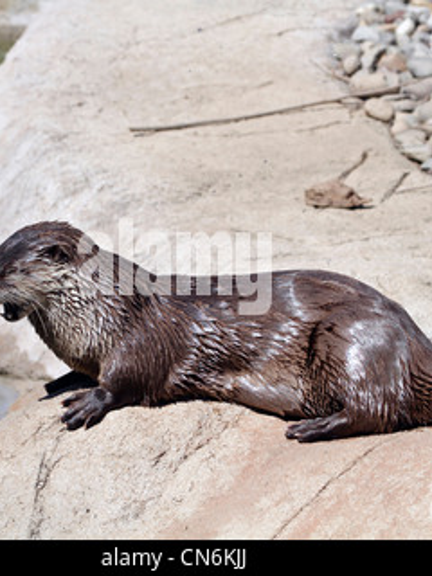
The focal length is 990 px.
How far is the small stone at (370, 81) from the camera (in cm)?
733.6
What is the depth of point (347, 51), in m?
7.799
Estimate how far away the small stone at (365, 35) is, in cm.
801.6
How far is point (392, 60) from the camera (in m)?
7.578
